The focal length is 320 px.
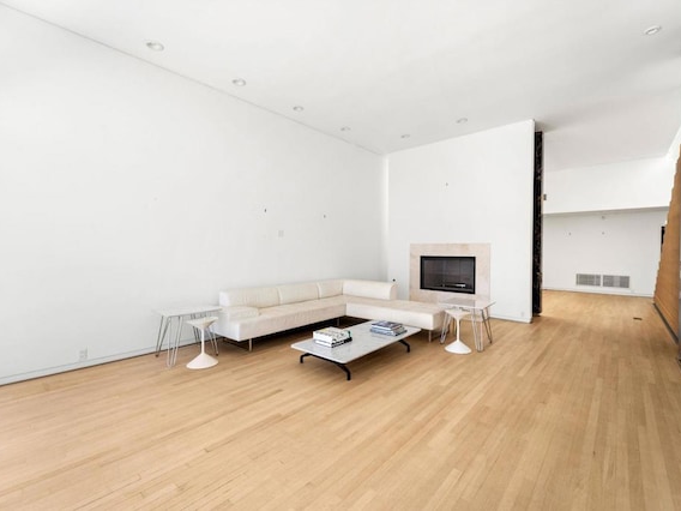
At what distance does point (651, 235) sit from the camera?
27.7 feet

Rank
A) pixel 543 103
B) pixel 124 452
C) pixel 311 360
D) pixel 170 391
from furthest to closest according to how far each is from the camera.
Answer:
pixel 543 103 > pixel 311 360 > pixel 170 391 > pixel 124 452

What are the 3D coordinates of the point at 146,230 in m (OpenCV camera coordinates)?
(-2.35, -0.30, 4.03)

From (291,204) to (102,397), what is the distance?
3.73 m

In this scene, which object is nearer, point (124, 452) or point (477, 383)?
point (124, 452)

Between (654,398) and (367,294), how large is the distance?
12.5 feet

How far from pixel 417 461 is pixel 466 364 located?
1889 mm

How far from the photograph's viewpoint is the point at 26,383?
321 cm

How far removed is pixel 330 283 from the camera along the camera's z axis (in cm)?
596

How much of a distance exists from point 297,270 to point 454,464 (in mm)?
4274

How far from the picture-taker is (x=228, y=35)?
346 cm

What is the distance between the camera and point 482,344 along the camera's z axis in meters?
4.23

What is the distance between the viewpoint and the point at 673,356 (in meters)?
3.71

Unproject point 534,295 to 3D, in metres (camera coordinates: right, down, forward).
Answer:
(3.73, 0.77, 6.04)

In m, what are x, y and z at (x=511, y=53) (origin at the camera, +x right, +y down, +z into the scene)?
(1.95, -2.30, 3.60)

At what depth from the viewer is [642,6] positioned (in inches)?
113

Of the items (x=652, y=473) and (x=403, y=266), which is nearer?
(x=652, y=473)

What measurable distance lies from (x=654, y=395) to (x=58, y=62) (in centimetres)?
657

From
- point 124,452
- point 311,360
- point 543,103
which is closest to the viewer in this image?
point 124,452

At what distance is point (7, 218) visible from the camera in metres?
3.19

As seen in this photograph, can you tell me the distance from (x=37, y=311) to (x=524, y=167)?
6.92 meters

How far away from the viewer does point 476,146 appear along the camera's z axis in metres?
6.10

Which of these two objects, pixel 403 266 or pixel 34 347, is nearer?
pixel 34 347
